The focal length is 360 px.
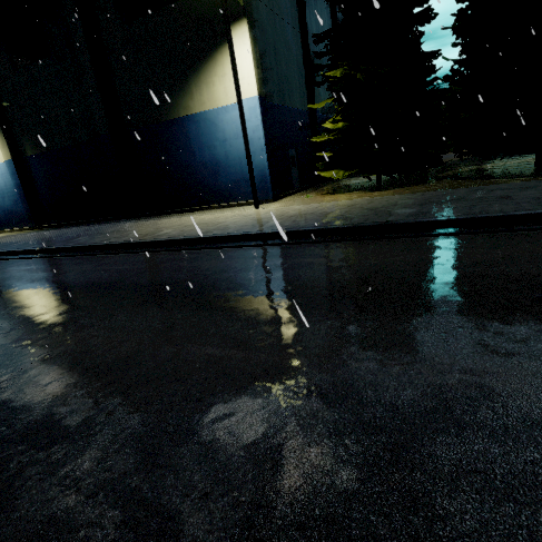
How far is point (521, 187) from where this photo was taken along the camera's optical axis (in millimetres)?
10497

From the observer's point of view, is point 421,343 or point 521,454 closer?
point 521,454

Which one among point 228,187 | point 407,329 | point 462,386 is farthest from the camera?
point 228,187

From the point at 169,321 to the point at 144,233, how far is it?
9.30 metres

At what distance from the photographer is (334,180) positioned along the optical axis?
27898 mm

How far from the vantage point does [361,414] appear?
281 centimetres

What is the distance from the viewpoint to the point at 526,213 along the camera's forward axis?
7283mm

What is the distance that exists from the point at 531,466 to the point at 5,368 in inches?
222

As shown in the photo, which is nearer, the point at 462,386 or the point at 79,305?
the point at 462,386

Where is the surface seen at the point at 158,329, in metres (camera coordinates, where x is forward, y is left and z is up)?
(5.08, 1.61, -0.86)

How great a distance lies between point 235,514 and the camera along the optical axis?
2.14 meters

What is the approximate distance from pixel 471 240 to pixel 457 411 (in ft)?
17.2

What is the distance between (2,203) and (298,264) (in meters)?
31.5

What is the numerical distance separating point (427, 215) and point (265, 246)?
406 cm

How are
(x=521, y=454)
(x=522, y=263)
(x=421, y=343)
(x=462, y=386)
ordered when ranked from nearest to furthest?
(x=521, y=454)
(x=462, y=386)
(x=421, y=343)
(x=522, y=263)

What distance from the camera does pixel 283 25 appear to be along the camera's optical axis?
73.1ft

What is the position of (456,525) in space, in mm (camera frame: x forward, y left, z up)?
(1887, -999, -1374)

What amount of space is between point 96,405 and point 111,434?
583 millimetres

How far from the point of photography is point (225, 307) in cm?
553

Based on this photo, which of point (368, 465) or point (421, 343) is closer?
point (368, 465)

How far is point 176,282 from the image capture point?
7368 millimetres

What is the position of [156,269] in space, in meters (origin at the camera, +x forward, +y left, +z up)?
(8.70, 2.81, 0.01)

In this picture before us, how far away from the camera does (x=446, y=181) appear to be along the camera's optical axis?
52.2 feet
